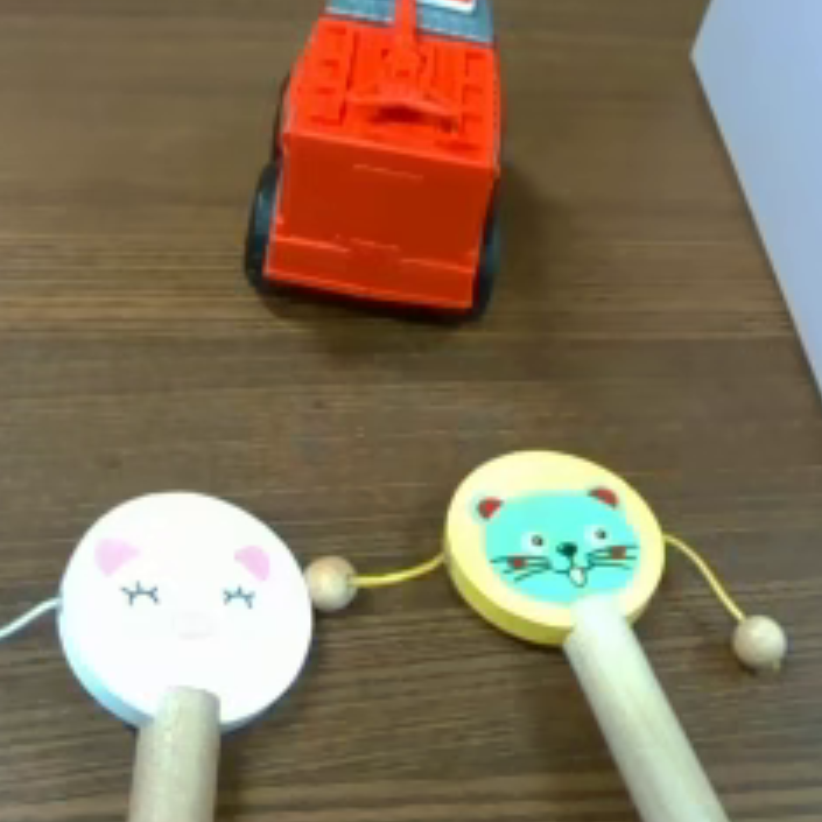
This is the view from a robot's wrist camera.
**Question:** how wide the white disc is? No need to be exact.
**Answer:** Roughly 5 centimetres.

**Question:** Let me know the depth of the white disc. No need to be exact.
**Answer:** Roughly 22 centimetres.

